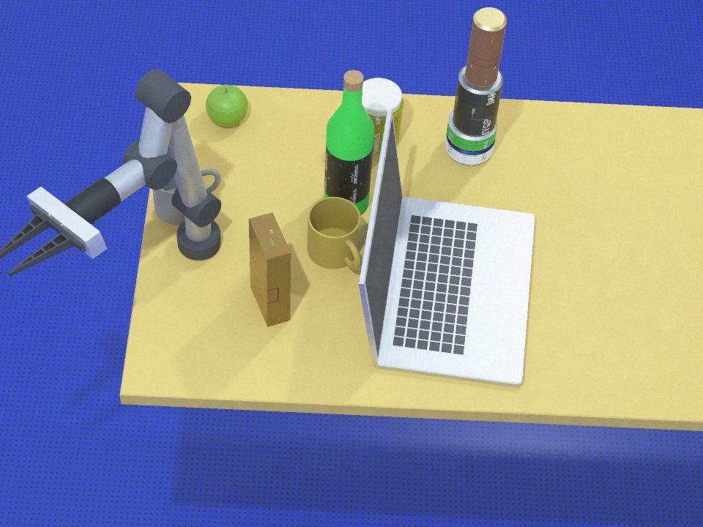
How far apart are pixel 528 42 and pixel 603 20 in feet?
0.731

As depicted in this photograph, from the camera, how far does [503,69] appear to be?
3.708m

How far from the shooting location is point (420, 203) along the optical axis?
2.448 metres

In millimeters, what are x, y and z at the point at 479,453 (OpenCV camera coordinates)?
(266, 396, 3037)

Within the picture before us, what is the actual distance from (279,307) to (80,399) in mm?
955

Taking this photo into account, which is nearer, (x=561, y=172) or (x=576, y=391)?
(x=576, y=391)

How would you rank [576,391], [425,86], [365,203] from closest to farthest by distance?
[576,391] < [365,203] < [425,86]

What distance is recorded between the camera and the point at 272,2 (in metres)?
3.820

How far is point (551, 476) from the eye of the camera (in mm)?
3012

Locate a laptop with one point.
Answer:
[444,282]

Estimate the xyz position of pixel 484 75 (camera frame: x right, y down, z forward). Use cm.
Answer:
(21.5, -30.4, 235.6)

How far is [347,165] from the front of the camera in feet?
7.626

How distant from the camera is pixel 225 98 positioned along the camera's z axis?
2.500 meters

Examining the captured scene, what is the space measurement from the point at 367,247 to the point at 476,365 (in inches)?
11.06

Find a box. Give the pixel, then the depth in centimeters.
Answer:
(269,268), 217.8 centimeters

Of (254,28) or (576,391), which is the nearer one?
(576,391)

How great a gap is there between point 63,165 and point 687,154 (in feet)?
5.127

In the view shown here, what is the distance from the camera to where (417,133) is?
2558 mm

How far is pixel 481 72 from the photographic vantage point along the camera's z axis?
235.0 centimetres
